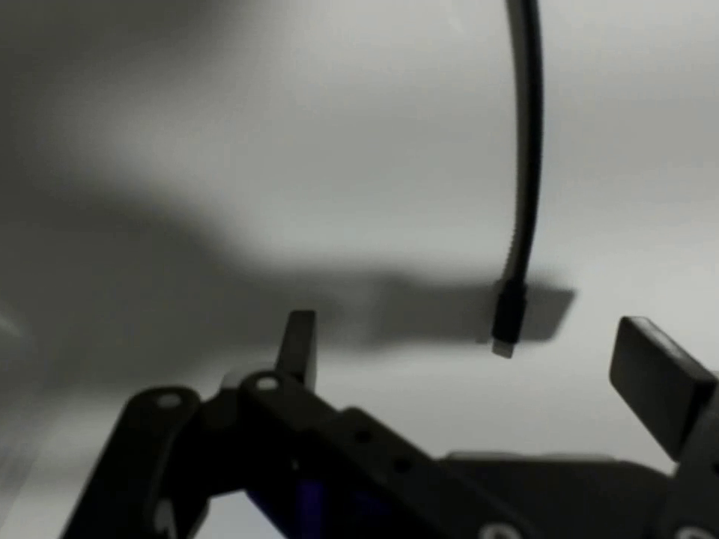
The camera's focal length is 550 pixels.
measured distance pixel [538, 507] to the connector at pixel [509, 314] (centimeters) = 9.0
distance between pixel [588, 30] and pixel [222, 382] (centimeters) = 14.9
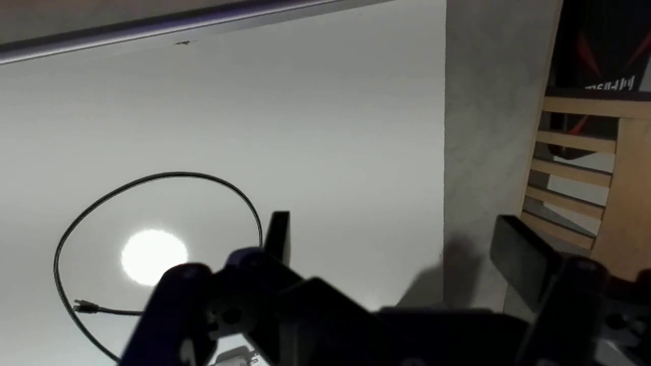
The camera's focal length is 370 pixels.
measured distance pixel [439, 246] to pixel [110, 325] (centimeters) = 47.6
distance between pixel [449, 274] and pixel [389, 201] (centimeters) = 20.8
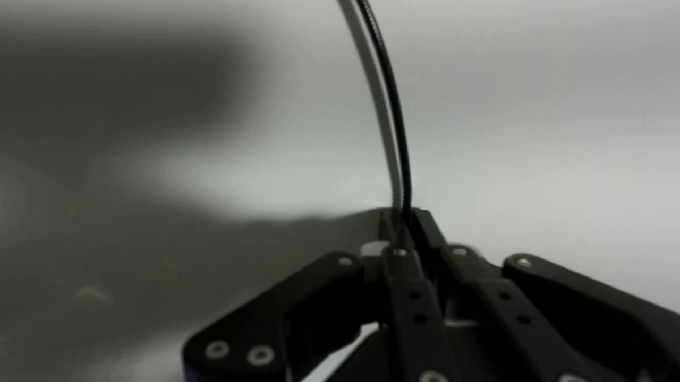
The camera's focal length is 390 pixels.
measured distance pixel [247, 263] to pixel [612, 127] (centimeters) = 16.9
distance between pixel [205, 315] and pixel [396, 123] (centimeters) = 13.0
